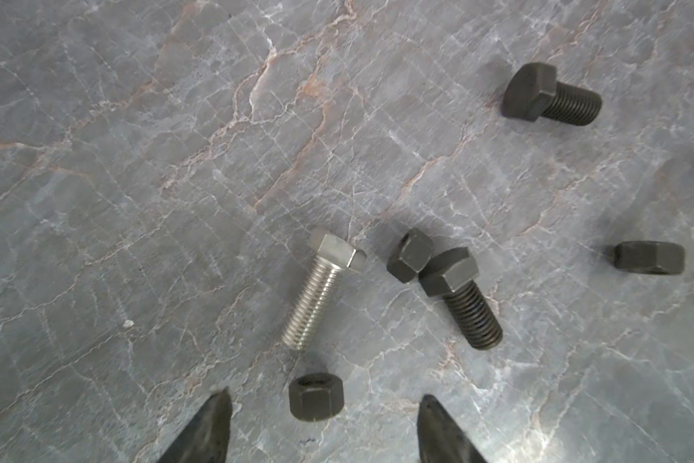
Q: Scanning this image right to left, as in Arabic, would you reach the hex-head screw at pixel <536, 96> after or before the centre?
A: Before.
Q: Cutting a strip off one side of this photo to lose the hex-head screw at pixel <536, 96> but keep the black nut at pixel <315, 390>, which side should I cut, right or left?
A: Right.
